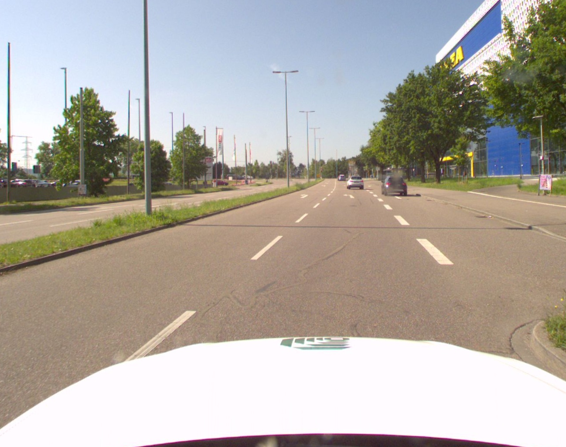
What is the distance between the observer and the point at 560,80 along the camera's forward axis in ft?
79.0

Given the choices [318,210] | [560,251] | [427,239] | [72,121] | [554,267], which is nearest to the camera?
[554,267]

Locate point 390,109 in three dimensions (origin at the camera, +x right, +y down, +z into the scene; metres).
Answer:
(13.52, -14.17, 51.13)

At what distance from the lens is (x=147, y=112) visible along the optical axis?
520 inches

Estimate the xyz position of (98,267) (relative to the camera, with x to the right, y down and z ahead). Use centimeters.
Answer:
(-304, 70, 740)

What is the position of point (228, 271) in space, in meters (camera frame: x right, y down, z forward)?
(-0.85, 0.74, 6.98)

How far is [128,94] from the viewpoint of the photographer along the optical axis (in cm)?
4610

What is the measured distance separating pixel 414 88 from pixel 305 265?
4856cm

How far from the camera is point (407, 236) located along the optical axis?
10.6 meters

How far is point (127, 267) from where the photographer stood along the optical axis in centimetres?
736

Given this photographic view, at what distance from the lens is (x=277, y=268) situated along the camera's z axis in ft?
23.7

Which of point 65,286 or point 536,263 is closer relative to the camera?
point 65,286

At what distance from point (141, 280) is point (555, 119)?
32092 millimetres

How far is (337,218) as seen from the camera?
50.0 feet

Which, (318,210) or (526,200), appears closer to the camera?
(318,210)

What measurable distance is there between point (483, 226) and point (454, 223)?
1045mm

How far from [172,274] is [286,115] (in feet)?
122

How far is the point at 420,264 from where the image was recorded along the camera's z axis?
733cm

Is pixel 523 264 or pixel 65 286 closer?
pixel 65 286

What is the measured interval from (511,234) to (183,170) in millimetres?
59095

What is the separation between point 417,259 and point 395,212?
967 cm

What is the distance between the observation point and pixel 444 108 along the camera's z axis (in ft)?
152

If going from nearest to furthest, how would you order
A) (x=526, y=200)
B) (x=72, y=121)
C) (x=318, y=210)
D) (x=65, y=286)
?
(x=65, y=286) < (x=318, y=210) < (x=526, y=200) < (x=72, y=121)
